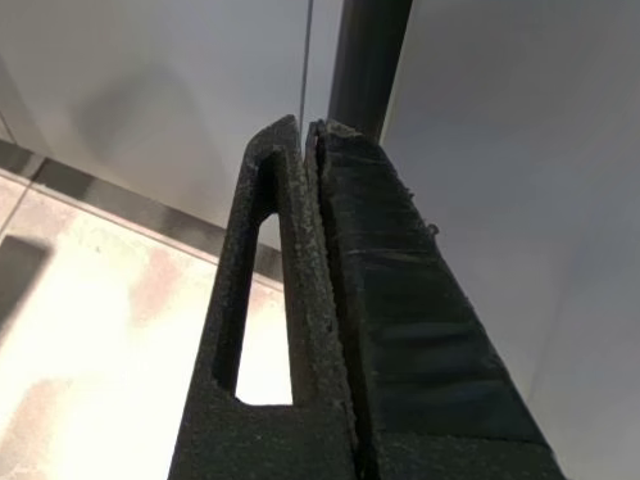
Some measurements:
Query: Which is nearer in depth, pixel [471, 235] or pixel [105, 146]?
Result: Pixel [471, 235].
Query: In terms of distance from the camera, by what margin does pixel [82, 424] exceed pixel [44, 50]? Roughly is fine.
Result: Approximately 228 mm.
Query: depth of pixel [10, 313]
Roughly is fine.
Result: Approximately 882 mm.
